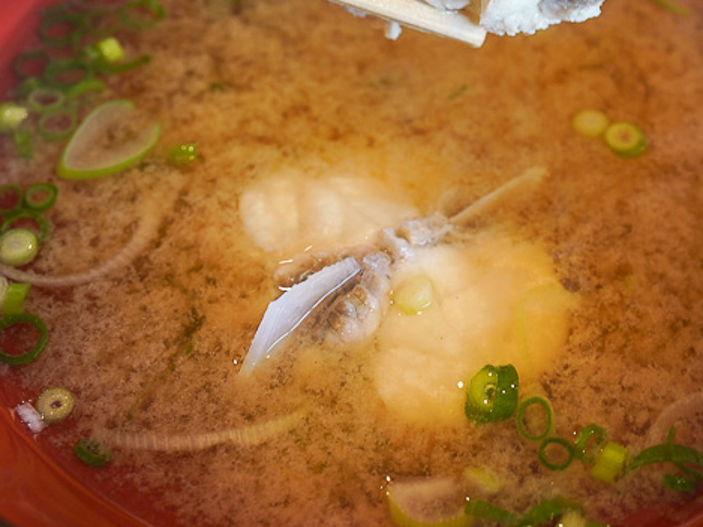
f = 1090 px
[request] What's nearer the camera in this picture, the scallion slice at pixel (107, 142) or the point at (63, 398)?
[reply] point at (63, 398)
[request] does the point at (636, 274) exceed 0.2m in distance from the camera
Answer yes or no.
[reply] No
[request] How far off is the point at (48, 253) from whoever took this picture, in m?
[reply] 0.120
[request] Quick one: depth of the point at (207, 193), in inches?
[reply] 5.0
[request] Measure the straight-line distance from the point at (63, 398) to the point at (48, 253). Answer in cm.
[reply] 1.9
